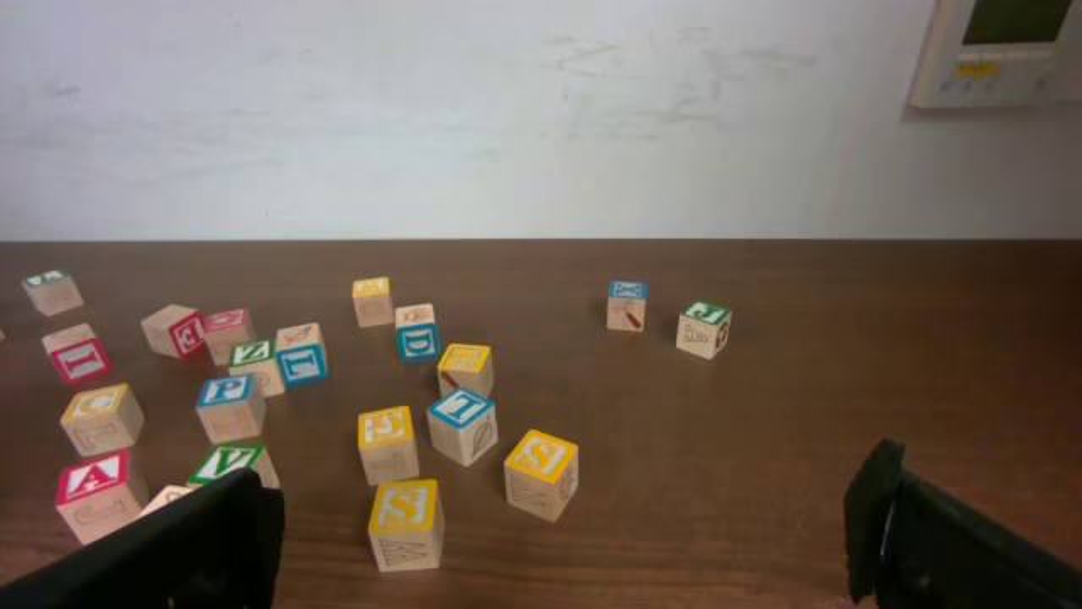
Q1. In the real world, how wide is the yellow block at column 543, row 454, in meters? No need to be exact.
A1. 0.03 meters.

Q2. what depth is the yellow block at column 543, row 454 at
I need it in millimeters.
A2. 295 millimeters.

